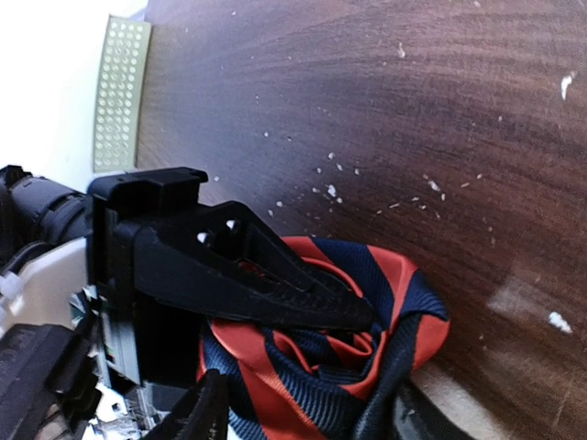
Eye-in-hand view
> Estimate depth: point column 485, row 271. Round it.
~9 centimeters
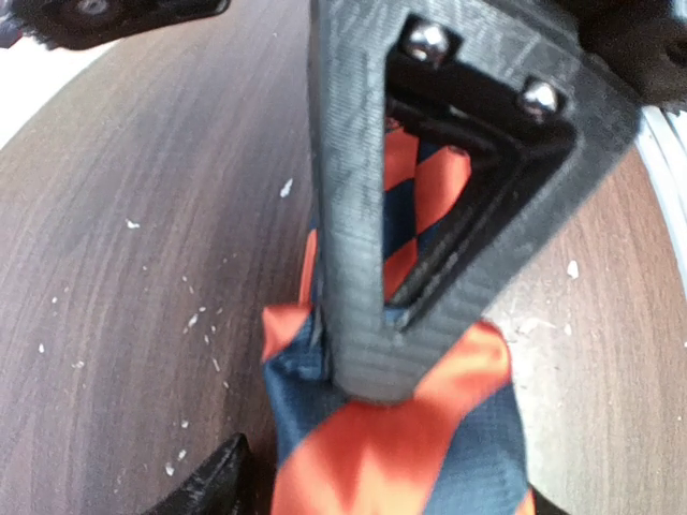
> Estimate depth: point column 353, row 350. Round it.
~6 centimeters
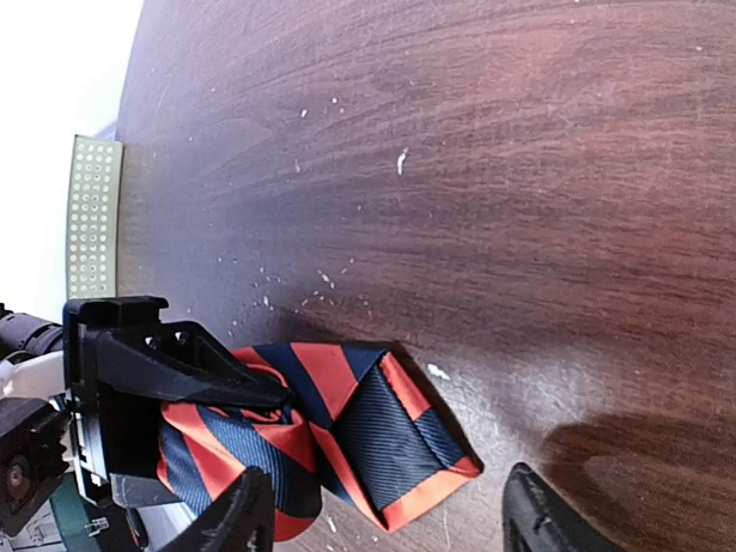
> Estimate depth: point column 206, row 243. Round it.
~25 centimeters
